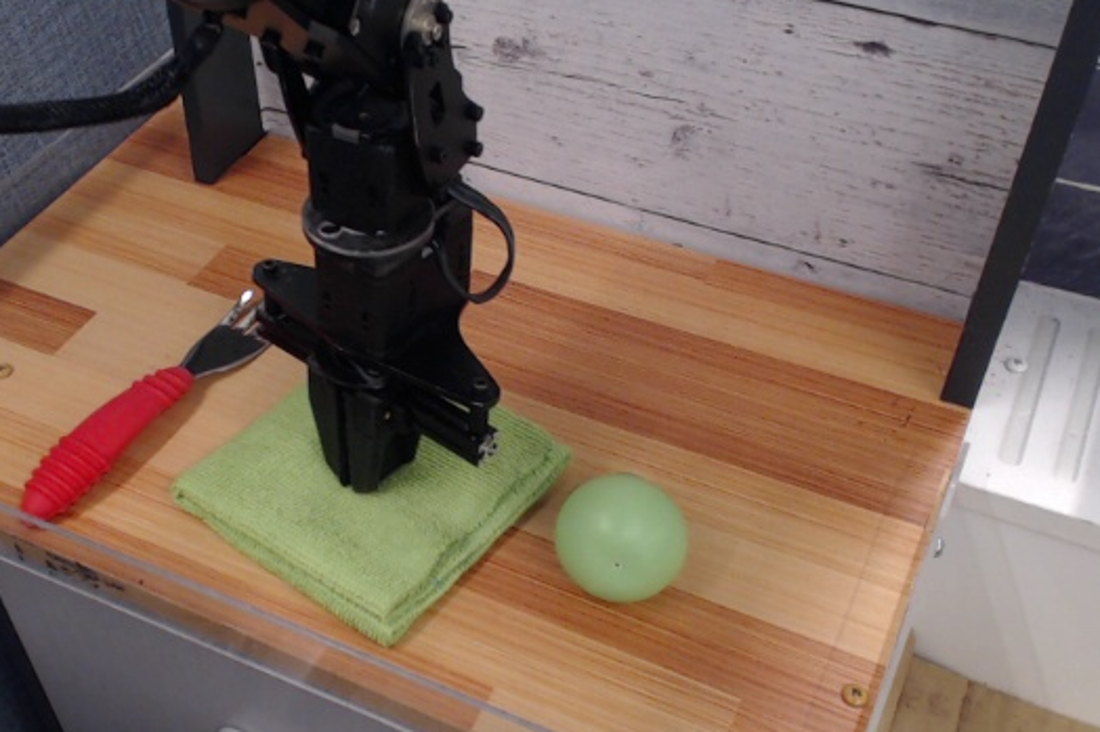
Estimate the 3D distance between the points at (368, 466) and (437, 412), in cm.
3.9
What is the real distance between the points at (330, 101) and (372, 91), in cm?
1.3
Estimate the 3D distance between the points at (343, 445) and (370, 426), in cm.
3.2
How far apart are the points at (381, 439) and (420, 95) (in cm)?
12.5
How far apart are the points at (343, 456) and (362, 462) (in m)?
0.016
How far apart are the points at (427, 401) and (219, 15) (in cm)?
14.8
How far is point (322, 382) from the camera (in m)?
0.425
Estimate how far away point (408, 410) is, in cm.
41.8
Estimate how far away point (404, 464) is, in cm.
45.5
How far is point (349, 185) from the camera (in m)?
0.364
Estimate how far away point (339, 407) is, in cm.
43.5
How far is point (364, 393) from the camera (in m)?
0.417
